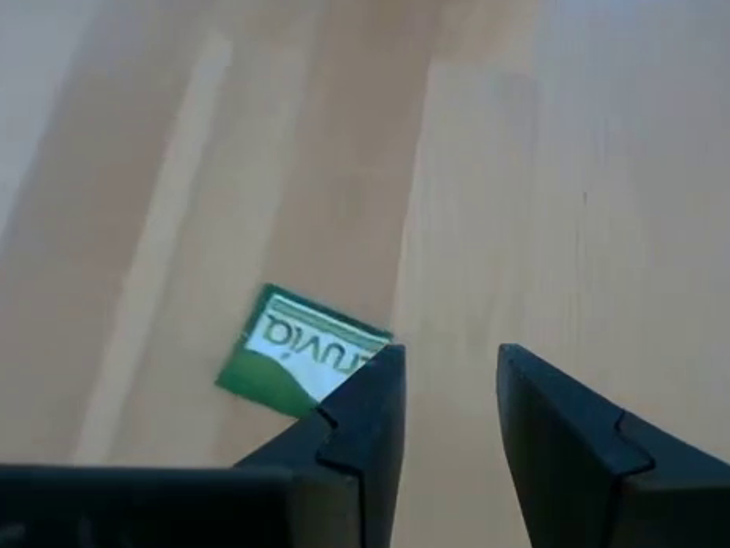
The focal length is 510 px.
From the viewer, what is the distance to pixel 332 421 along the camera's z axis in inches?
2.79

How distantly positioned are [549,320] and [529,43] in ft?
0.414

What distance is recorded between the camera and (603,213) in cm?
19.9

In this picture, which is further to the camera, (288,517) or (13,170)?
(13,170)

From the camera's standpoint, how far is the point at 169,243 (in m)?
0.190

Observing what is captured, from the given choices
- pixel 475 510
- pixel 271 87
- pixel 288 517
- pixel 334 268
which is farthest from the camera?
pixel 271 87

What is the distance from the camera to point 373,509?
2.65 inches

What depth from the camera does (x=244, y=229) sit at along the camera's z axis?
19.3cm

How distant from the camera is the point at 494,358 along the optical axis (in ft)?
0.591

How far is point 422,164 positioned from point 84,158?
0.131 metres

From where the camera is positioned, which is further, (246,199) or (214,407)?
(246,199)

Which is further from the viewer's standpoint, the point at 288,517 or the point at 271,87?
the point at 271,87

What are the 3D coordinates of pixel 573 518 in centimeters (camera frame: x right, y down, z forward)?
(2.8, 3.3, 6.6)

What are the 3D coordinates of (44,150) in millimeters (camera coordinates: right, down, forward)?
(-123, -47, 200)

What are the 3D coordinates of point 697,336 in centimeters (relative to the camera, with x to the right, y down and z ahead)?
(12.5, 2.3, 18.4)

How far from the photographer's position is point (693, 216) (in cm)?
19.9

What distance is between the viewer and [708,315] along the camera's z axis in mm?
187

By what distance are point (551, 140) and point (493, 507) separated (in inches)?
5.67

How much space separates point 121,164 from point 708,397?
0.236 metres

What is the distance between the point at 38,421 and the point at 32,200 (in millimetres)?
81

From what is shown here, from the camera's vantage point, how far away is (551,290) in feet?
0.618

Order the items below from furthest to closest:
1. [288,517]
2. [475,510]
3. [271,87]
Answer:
[271,87] > [475,510] > [288,517]

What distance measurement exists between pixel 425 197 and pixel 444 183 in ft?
0.033
